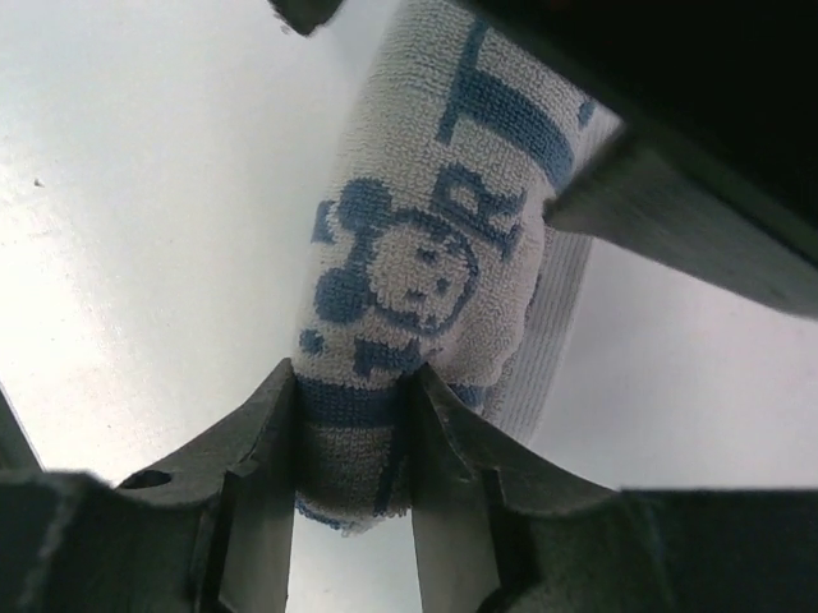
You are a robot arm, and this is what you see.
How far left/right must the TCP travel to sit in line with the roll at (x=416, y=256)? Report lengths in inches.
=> right by 0.5
